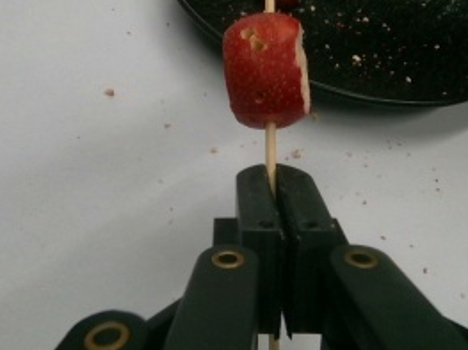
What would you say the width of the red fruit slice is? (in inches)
0.7 in
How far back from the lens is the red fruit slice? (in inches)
3.4 in
